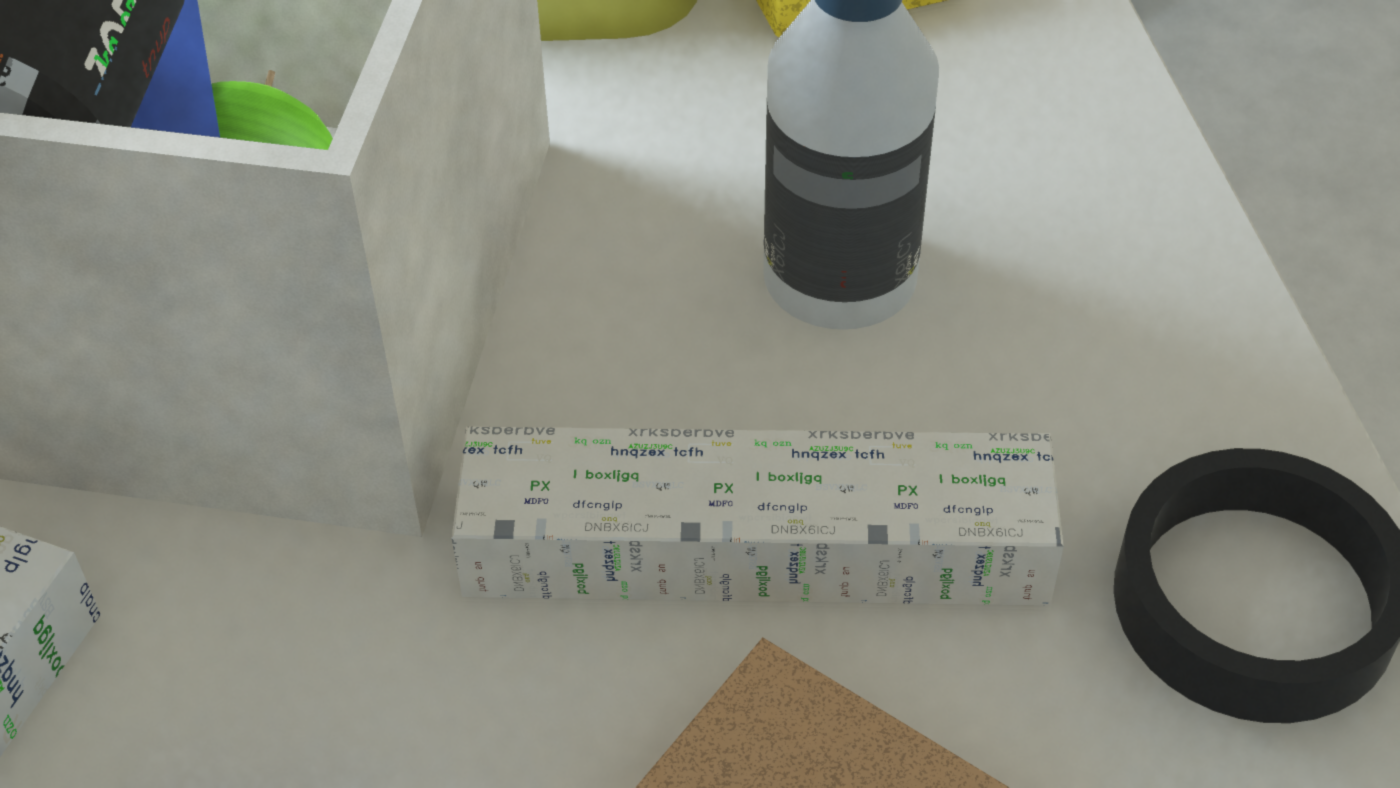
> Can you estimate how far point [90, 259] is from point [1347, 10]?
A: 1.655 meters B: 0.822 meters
A
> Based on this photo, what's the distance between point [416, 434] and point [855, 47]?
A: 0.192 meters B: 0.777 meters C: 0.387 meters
A
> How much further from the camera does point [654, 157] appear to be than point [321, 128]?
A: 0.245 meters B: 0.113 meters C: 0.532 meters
B
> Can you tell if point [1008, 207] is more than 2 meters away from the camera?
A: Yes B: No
B
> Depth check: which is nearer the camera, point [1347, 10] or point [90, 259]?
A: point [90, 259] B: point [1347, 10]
A
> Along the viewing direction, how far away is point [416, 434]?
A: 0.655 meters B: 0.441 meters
A
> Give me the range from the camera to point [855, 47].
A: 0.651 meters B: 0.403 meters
A
